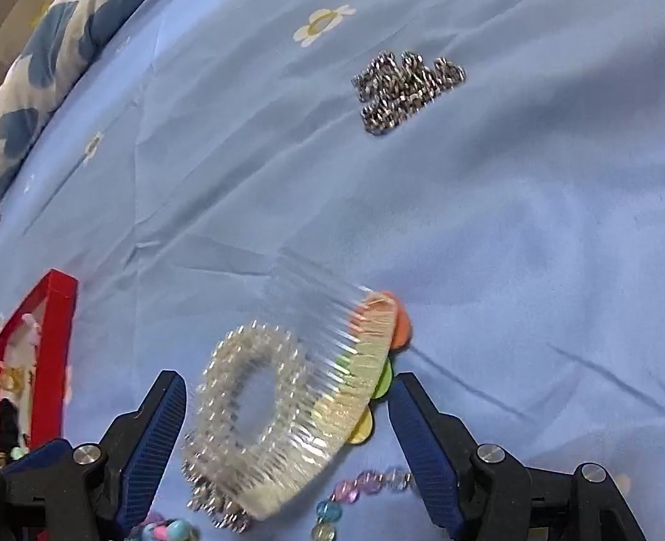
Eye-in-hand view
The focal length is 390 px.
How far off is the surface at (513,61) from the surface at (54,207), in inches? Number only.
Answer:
20.4
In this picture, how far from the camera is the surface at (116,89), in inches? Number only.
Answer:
16.9
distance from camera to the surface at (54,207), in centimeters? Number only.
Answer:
40.4
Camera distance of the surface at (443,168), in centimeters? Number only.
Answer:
13.9
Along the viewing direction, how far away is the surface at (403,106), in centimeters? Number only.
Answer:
16.4
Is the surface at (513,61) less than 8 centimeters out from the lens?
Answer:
No
